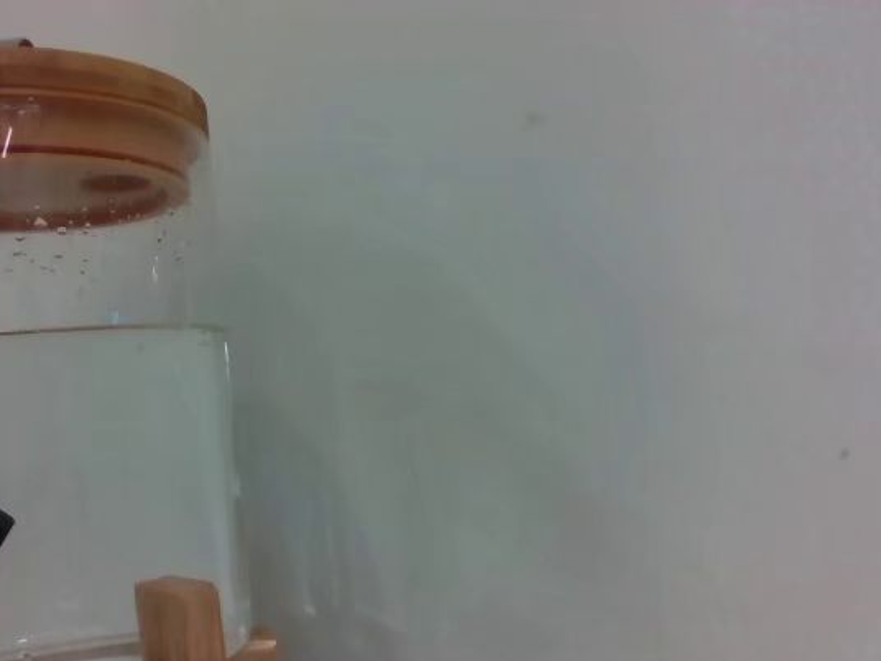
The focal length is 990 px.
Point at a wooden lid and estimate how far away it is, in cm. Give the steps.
Position in the image: (12, 134)
Opposite edges: (18, 40), (18, 231)
Span in the image = 231 − 40 = 191 px
Actual span ≈ 6.2 cm
Depth = focal length × actual span / span in the image = 990 × 6.2 / 191 = 32.1 cm
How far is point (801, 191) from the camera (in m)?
0.38
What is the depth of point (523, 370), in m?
0.44
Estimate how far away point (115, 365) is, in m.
0.36
